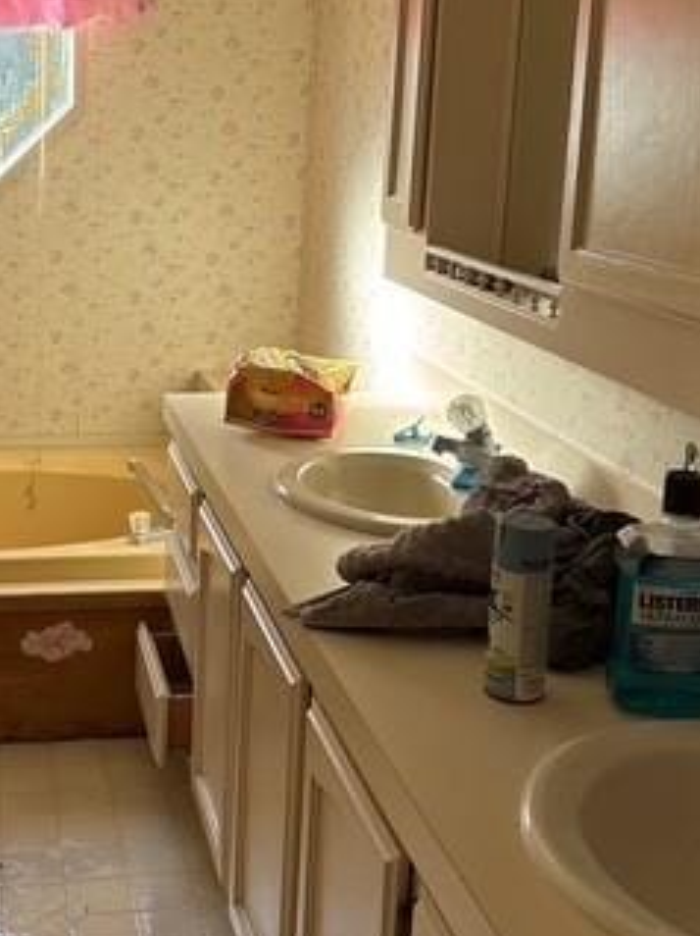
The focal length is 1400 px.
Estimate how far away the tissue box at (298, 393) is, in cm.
250.0
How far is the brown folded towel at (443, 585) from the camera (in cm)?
160.4
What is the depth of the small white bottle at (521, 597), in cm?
140.8
